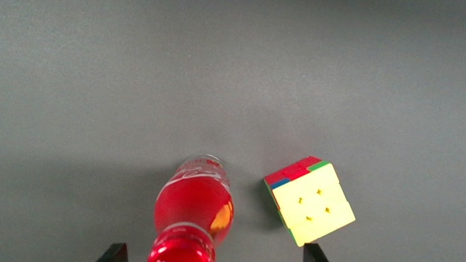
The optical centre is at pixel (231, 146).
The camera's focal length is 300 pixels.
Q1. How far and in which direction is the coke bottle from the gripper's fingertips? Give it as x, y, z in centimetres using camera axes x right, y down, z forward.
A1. [-0.9, -1.4, -2.5]

